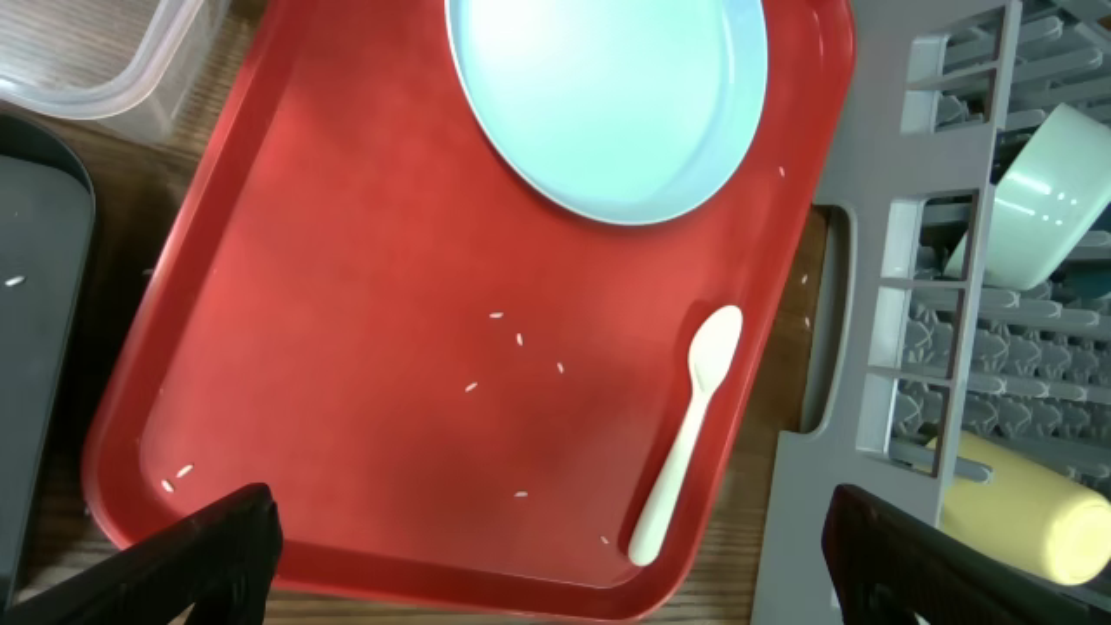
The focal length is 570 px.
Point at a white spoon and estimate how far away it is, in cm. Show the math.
Pixel: (716, 341)
Edges: (632, 561), (729, 306)
Span in the image = √((729 − 632)² + (561 − 306)²) = 273 px
Real span ≈ 15.7 cm
Distance = focal length × real span ÷ span in the image = 570 × 15.7 ÷ 273 = 32.8 cm
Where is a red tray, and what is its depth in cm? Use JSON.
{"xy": [365, 235], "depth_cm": 24.8}
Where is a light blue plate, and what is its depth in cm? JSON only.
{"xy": [615, 85], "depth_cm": 29.6}
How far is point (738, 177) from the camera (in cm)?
34.1
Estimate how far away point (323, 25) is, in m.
0.235
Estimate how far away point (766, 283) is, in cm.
34.9
